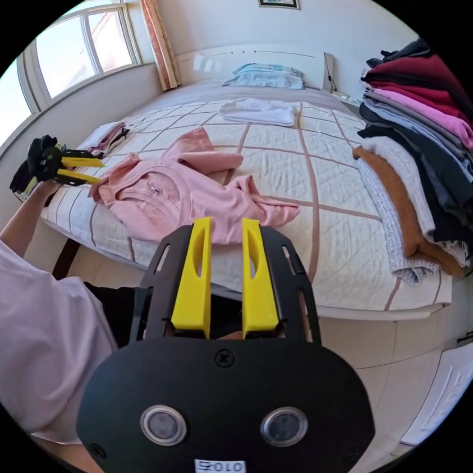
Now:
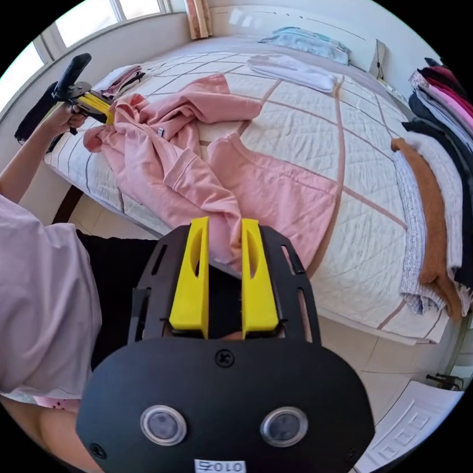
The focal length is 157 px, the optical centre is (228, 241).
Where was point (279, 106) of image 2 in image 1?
[254, 150]
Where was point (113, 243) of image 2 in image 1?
[123, 293]
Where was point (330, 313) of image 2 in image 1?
[335, 311]
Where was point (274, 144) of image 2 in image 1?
[257, 184]
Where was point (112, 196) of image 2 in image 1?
[121, 248]
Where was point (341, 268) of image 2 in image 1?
[335, 268]
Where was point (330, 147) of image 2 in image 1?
[301, 175]
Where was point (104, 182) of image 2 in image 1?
[111, 235]
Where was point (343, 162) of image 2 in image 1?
[315, 185]
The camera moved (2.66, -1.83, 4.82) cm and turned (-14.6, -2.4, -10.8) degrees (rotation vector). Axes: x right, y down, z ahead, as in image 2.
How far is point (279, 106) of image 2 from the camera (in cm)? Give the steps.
In image 1: (254, 150)
Lens distortion: too large to triangulate
Depth ≈ 29.2 cm
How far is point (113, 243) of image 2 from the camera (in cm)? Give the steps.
In image 1: (123, 293)
Lens distortion: too large to triangulate
Depth ≈ 34.6 cm
